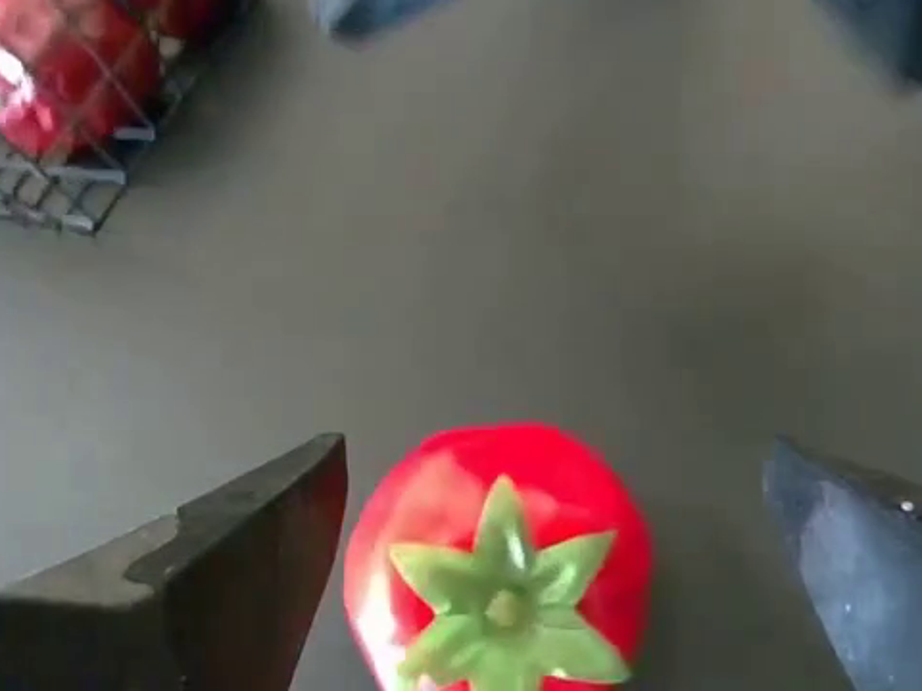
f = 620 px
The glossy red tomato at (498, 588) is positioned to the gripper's left.
